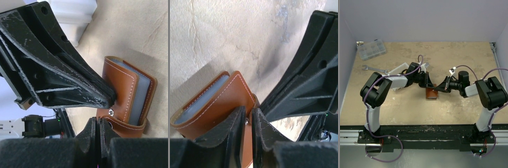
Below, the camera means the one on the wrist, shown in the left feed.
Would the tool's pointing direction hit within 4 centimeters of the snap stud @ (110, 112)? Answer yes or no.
yes
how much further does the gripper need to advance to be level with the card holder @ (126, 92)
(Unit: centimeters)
0.9 centimeters
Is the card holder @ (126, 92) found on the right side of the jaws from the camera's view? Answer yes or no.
yes
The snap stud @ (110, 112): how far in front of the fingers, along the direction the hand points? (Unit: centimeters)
0.8 centimeters
